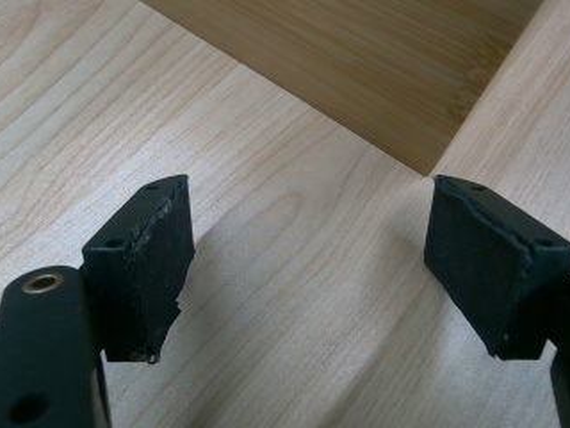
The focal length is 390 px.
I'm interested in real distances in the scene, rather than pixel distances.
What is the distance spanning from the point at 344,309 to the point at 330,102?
62 millimetres

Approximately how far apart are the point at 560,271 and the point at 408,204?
5.3 cm

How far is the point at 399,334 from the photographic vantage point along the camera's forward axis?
0.095 meters

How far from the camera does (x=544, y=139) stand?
122 mm

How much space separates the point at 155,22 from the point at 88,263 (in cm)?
11.4

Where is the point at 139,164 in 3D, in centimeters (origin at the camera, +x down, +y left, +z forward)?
(-1.5, 4.3, 11.6)

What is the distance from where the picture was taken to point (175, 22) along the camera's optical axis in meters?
0.142

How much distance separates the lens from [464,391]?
0.090m

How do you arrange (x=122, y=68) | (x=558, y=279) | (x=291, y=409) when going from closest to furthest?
1. (x=558, y=279)
2. (x=291, y=409)
3. (x=122, y=68)

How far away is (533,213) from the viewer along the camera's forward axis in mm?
111

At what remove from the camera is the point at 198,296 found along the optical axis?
0.099 metres

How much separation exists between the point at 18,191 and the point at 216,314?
69 millimetres

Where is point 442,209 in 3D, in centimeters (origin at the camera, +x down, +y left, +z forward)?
(-0.1, -3.4, 8.3)

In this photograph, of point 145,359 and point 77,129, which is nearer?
point 145,359

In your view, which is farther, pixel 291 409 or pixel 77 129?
pixel 77 129

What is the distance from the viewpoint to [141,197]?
0.080 meters

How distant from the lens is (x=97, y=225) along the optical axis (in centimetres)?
10.7

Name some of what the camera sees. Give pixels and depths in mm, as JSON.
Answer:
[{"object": "box wall", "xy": [353, 61], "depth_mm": 100}]
